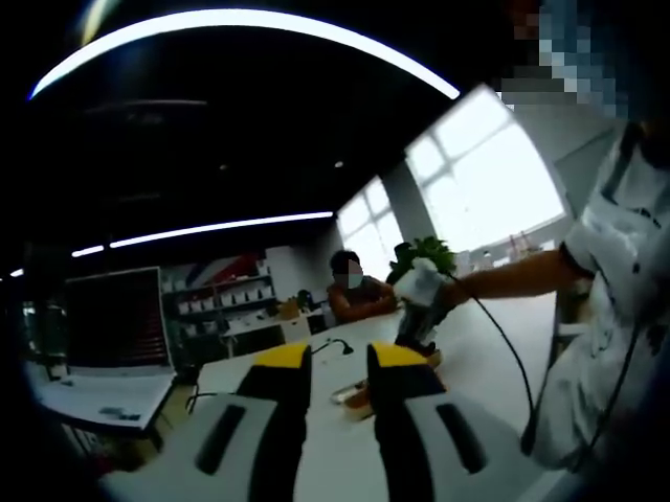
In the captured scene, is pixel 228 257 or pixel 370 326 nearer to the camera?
pixel 370 326

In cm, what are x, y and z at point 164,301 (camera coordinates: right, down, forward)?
(-400.4, 118.9, 369.9)

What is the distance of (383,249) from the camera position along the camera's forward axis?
12.638ft

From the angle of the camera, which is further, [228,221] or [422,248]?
[228,221]

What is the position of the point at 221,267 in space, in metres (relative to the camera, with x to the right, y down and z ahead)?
(-2.822, 0.416, 4.644)

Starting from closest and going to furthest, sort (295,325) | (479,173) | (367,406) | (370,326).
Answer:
(367,406) → (370,326) → (479,173) → (295,325)

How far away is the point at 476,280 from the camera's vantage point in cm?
32.8

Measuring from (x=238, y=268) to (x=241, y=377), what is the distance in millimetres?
4679

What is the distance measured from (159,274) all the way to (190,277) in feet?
16.404

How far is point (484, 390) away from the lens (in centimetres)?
22.0

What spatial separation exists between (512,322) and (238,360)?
108.1 centimetres

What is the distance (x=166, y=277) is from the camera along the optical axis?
154.80 inches

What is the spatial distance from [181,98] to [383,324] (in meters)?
2.540

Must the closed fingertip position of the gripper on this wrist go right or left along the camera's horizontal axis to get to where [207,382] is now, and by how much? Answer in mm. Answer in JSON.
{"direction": "left", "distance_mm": 457}

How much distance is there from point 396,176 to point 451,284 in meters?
3.306

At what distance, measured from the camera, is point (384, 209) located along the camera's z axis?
369.7 cm

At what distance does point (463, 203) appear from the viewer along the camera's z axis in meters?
2.486

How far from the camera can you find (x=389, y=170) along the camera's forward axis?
3.418 m

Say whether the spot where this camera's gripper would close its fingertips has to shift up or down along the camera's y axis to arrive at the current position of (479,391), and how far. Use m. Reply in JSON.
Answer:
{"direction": "down", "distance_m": 0.161}

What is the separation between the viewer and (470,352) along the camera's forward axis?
0.365 metres

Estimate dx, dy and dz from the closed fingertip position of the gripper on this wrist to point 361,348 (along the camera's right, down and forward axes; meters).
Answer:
(0.074, 0.284, 0.558)

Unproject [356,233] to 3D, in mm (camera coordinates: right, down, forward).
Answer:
(326, -323, 4421)

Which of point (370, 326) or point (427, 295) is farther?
point (370, 326)

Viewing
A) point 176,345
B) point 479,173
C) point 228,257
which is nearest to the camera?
point 479,173

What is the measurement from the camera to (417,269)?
0.344 metres

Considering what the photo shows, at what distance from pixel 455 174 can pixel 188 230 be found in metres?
4.217

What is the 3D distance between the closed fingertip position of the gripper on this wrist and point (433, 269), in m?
0.265
